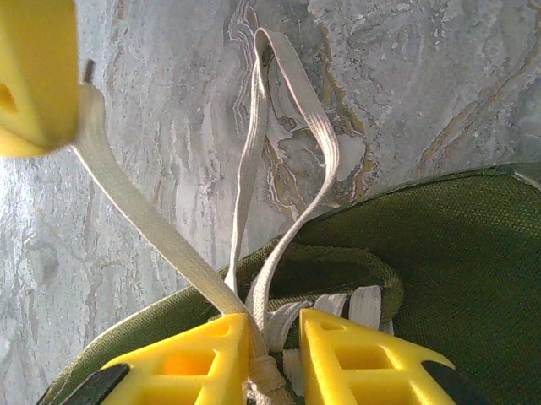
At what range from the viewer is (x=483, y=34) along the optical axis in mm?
136

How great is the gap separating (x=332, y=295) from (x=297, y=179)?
0.231 ft

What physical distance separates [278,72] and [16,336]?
0.842ft

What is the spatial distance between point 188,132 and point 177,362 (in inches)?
5.69

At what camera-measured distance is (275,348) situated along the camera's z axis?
0.307ft

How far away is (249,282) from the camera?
128 millimetres

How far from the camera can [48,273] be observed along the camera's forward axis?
22.8 centimetres

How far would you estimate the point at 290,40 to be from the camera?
0.562 feet

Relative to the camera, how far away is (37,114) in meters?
0.07

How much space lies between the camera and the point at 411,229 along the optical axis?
11.1 centimetres

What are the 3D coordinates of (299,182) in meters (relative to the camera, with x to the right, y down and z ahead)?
(0.014, -0.010, 0.162)

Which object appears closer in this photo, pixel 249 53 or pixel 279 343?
pixel 279 343

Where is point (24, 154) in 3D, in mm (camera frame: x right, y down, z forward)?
(-58, -11, 76)

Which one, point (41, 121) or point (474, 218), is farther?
point (474, 218)

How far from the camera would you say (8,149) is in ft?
0.24

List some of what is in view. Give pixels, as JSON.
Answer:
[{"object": "taut lace", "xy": [144, 223]}, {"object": "lace knot", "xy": [272, 375]}]

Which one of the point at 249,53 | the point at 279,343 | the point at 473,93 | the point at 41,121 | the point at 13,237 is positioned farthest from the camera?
the point at 13,237

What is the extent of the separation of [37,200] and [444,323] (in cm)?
26.7
